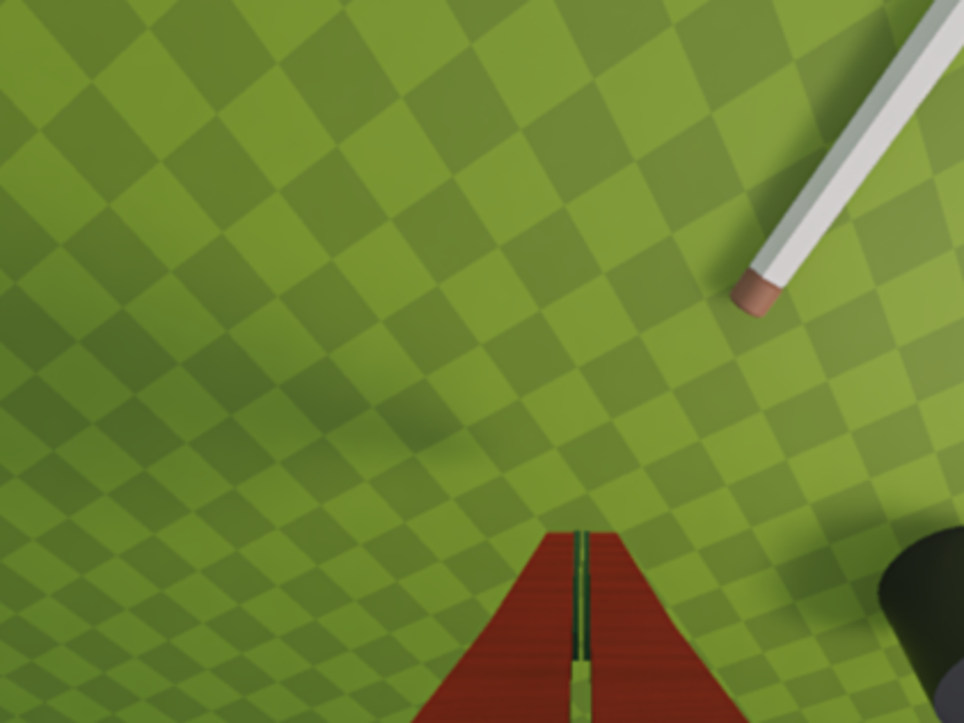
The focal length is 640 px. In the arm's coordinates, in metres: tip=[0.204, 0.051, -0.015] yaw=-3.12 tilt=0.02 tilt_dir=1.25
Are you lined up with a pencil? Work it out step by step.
Pencil: at (885, 110)
Where the gripper would land: (582, 464)
Offset right in the picture ~ 0.061 m
Offset up in the picture ~ 0.094 m
Picture right, in the arm's axes = (cos(yaw), sin(yaw)) = (cos(-3.12), sin(-3.12)) = (-1.000, -0.022)
Picture up, in the arm's axes = (-sin(yaw), cos(yaw)) = (0.022, -1.000)
Move = offset right * picture right + offset up * picture up = 0.061 * (-1.000, -0.022) + 0.094 * (0.022, -1.000) = (-0.059, -0.095) m
Target = tip + move = (0.204, 0.051) + (-0.059, -0.095) = (0.145, -0.044) m
Length of the move = sqrt((-0.059)**2 + (-0.095)**2) = 0.112 m
Lined up (within 0.02 m)? 0.112 >= 0.02, so no
